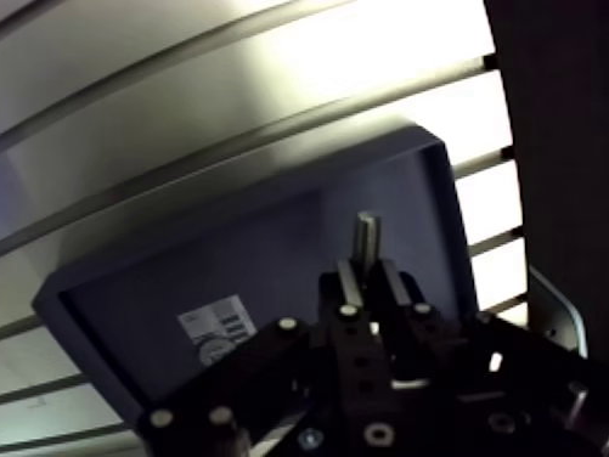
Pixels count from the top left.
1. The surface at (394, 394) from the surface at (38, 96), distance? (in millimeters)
197
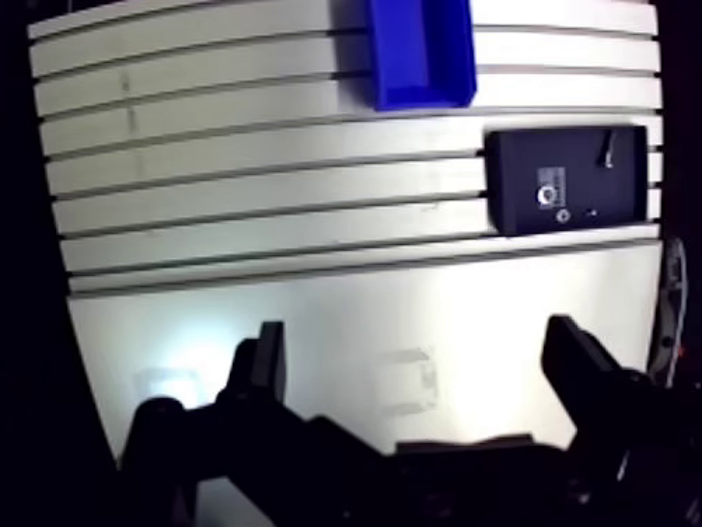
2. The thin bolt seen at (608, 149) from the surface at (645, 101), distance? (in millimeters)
95
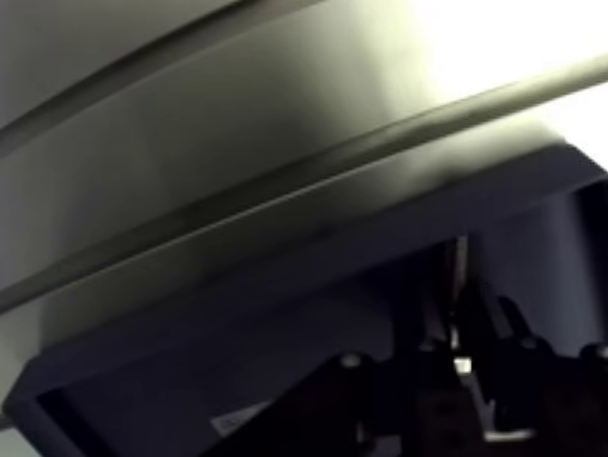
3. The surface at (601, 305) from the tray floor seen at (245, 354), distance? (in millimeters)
124
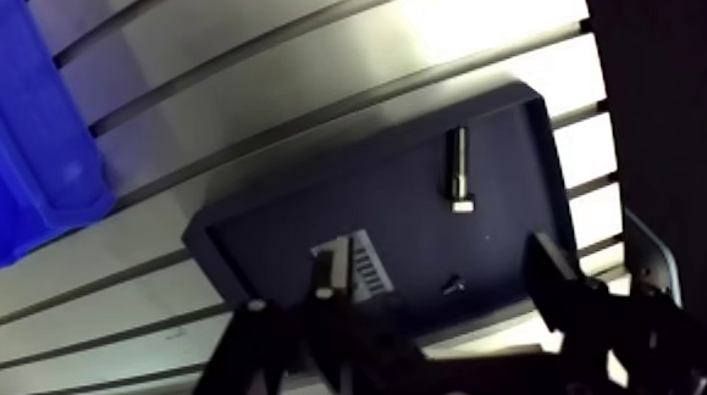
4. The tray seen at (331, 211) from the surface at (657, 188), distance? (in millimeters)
1478
